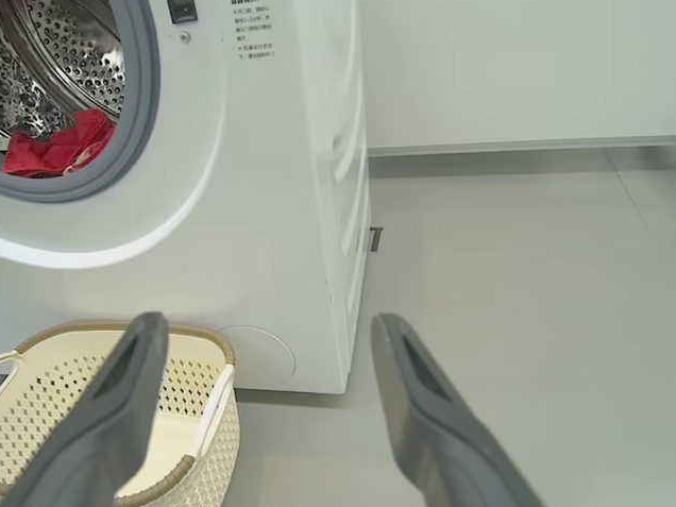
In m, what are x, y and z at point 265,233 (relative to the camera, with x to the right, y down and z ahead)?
(-0.074, -0.021, 0.532)

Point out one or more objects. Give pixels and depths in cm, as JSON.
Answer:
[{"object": "basket", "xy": [164, 499], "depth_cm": 43.4}, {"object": "white panel", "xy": [525, 26], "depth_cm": 99.8}]

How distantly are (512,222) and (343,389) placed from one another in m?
0.535

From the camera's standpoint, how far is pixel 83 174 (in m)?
0.530

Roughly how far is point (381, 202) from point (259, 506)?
0.730 metres

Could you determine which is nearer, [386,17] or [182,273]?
[182,273]

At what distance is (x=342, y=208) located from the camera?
640mm

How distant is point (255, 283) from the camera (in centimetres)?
57.0

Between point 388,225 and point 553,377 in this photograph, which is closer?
point 553,377

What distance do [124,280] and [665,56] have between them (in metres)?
0.969

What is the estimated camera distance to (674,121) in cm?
108.0

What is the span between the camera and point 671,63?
1.022m

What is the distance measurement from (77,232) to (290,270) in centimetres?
25.1

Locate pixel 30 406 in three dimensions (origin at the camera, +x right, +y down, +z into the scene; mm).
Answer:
(-373, 183, 573)

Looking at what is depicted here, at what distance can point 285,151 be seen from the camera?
485 millimetres

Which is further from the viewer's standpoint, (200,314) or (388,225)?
(388,225)

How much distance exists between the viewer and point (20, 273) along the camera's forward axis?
1.927 ft

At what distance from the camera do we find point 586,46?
101.2cm
